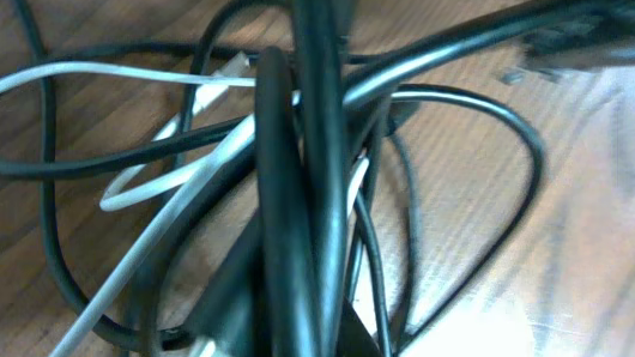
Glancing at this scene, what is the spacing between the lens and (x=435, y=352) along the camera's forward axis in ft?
0.60

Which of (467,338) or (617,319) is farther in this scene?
(617,319)

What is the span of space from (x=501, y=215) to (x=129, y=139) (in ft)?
0.59

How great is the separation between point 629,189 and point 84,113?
291mm

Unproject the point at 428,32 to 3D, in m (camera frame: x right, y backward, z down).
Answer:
(0.057, -0.199, -0.075)

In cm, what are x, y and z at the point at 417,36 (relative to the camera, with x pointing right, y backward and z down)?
(5.0, -19.7, -7.2)

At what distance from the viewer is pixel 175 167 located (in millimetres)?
151

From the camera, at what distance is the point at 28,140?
0.455 ft

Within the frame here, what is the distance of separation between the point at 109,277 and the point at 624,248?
269 millimetres

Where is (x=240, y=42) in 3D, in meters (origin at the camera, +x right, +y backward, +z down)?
(-0.034, -0.168, -0.059)

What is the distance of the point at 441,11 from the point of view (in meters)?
0.20

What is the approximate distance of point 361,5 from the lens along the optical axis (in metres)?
0.19

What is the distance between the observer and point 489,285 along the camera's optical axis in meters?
0.20

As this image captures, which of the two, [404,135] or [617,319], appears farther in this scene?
[617,319]

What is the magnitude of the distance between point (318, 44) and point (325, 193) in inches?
1.05

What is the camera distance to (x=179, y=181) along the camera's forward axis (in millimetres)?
146

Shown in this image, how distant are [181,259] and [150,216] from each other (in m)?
0.02

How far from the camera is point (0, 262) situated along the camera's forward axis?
0.434 feet

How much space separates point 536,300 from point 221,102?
0.19m

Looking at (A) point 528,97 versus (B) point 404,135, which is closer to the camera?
(B) point 404,135

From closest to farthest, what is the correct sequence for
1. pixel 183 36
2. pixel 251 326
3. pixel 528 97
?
pixel 251 326, pixel 183 36, pixel 528 97

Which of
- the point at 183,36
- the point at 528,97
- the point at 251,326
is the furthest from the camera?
the point at 528,97

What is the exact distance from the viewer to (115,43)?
151 millimetres
